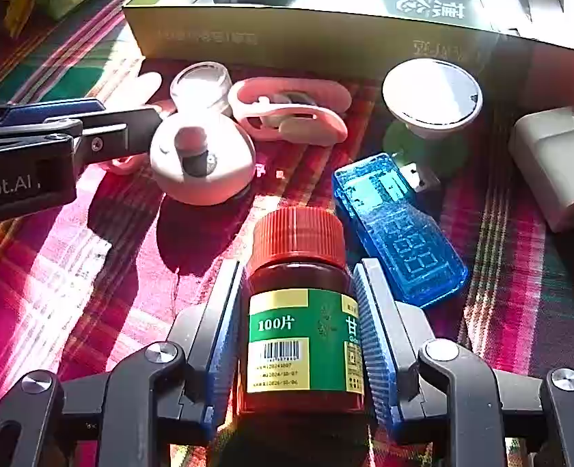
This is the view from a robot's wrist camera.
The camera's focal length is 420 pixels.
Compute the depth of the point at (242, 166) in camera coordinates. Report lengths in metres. 0.151
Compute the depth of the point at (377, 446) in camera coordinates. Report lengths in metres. 0.105
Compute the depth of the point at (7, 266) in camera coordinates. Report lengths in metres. 0.157
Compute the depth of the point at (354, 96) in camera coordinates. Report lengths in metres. 0.175
